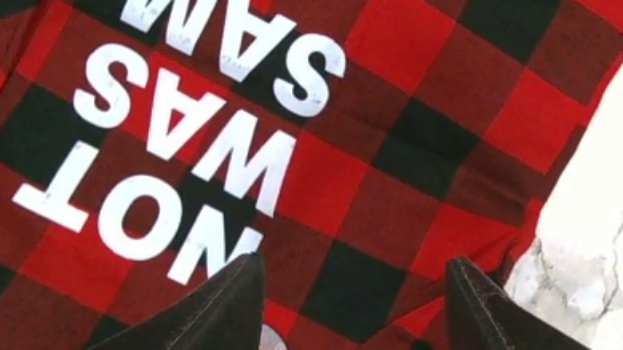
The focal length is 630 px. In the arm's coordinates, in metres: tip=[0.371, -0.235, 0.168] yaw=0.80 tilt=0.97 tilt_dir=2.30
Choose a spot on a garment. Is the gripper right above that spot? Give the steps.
Garment: at (178, 35)
Where the gripper would land: (337, 262)
Offset right in the picture ≈ -0.071 m
Offset up in the picture ≈ 0.101 m
Picture right, in the arm's axes = (cos(yaw), sin(yaw)) = (cos(0.80), sin(0.80)) = (0.697, 0.717)
Picture up, in the arm's axes = (-sin(yaw), cos(yaw)) = (-0.717, 0.697)
Move = offset right × picture right + offset up × picture up = -0.071 × (0.697, 0.717) + 0.101 × (-0.717, 0.697) = (-0.122, 0.019) m
New position = tip + move = (0.371, -0.235) + (-0.122, 0.019) = (0.249, -0.216) m
Length of the move = √((-0.122)² + 0.019²) = 0.123 m
Lined up (within 0.02 m)? 0.123 ≥ 0.02, so no
